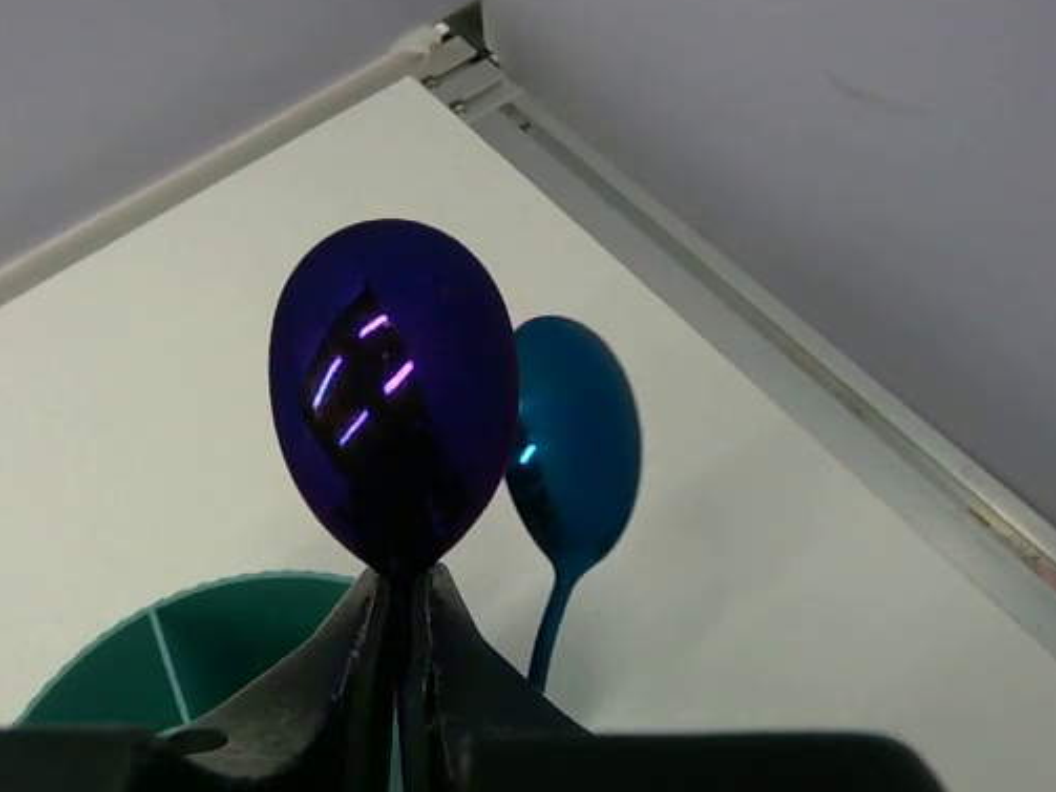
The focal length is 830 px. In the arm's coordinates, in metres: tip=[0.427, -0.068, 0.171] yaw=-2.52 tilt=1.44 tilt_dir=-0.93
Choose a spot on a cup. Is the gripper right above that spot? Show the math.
Cup: at (183, 641)
Going straight down, the gripper lands at: (407, 586)
Offset right in the image ≈ -0.070 m
Offset up in the image ≈ 0.014 m, after correcting for the viewing angle (in raw pixels, the point is below the landing spot)
Image right, in the arm's axes = (cos(yaw), sin(yaw)) = (cos(-2.52), sin(-2.52)) = (-0.813, -0.582)
Image up, in the arm's axes = (-sin(yaw), cos(yaw)) = (0.582, -0.813)
Move = offset right · image right + offset up · image up = -0.070 · (-0.813, -0.582) + 0.014 · (0.582, -0.813) = (0.065, 0.029) m
Target = tip + move = (0.427, -0.068) + (0.065, 0.029) = (0.492, -0.039) m
Length of the move = √(0.065² + 0.029²) = 0.071 m
Lined up (within 0.02 m)? 0.071 ≥ 0.02, so no
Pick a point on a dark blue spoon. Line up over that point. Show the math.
Dark blue spoon: at (393, 400)
Going straight down, the gripper lands at: (407, 586)
Offset right in the image ≈ 0.007 m
Offset up in the image ≈ 0.013 m
Image right, in the arm's axes = (cos(yaw), sin(yaw)) = (cos(-2.52), sin(-2.52)) = (-0.813, -0.582)
Image up, in the arm's axes = (-sin(yaw), cos(yaw)) = (0.582, -0.813)
Move = offset right · image right + offset up · image up = 0.007 · (-0.813, -0.582) + 0.013 · (0.582, -0.813) = (0.002, -0.015) m
Target = tip + move = (0.427, -0.068) + (0.002, -0.015) = (0.429, -0.083) m
Length of the move = √(0.002² + (-0.015)²) = 0.015 m
Lined up to begin with (within 0.02 m)? 0.015 < 0.02, so yes
